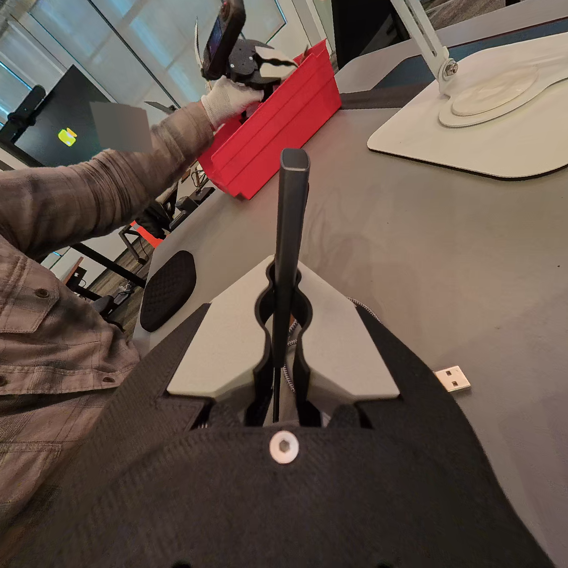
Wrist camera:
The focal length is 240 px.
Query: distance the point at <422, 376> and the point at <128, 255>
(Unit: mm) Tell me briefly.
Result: Somewhere around 5189 millimeters.
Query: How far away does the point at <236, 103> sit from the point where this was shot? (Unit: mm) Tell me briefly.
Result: About 473 millimeters from the camera.
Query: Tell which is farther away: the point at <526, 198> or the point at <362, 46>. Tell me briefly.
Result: The point at <362, 46>.
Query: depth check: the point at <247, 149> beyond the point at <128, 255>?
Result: no
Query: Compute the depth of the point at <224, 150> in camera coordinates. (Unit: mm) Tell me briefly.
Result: About 407 millimeters.
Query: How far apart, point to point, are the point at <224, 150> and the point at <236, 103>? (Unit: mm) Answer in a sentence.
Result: That's roughly 145 millimeters.
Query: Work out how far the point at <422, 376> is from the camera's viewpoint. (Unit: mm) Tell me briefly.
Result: 68 millimeters or so.
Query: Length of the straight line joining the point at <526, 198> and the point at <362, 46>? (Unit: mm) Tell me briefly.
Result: Approximately 1328 millimeters.
